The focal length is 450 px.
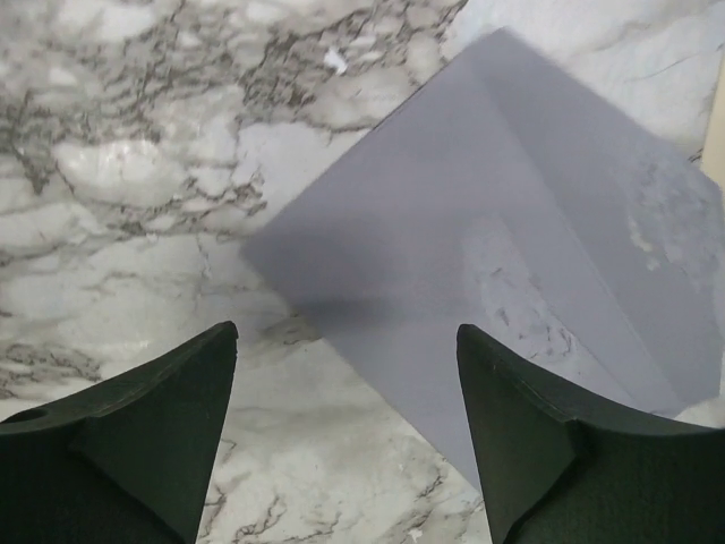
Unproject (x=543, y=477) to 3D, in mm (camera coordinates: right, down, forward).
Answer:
(31, 35, 78)

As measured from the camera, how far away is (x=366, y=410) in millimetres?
200

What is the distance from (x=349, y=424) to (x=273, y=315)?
6.3 centimetres

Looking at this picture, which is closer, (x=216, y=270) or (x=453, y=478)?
(x=216, y=270)

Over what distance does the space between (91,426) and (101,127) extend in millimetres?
116

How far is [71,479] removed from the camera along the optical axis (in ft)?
0.217

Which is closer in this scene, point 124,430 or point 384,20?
point 124,430

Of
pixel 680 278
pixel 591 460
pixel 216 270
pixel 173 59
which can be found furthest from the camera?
pixel 680 278

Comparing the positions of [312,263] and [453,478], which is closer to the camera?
[312,263]

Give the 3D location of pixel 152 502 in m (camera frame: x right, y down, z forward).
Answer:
(-0.044, 0.046, 0.091)

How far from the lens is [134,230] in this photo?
15.9 centimetres

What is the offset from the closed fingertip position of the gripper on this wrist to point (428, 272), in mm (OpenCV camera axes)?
(33, -21, 39)

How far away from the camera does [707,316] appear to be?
230 millimetres

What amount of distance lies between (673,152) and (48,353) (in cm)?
27.3

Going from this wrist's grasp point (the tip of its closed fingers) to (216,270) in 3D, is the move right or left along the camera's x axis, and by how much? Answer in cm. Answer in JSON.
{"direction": "left", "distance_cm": 5.0}

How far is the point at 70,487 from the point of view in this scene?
0.216ft

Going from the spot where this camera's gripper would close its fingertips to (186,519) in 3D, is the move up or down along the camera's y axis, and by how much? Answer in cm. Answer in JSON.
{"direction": "down", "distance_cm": 4.0}

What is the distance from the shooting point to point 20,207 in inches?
5.87

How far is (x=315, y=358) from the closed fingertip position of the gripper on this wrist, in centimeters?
4.4

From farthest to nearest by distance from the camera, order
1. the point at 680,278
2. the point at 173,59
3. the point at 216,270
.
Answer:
1. the point at 680,278
2. the point at 216,270
3. the point at 173,59

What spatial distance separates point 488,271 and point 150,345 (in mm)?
142

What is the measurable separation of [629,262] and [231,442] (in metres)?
0.200

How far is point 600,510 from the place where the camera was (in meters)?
0.062

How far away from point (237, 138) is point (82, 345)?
0.097 meters

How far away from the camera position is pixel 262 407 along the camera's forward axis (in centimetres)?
18.9

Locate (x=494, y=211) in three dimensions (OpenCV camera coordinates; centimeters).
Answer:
(5.4, -2.8, 18.7)

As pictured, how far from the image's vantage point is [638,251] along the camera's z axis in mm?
209
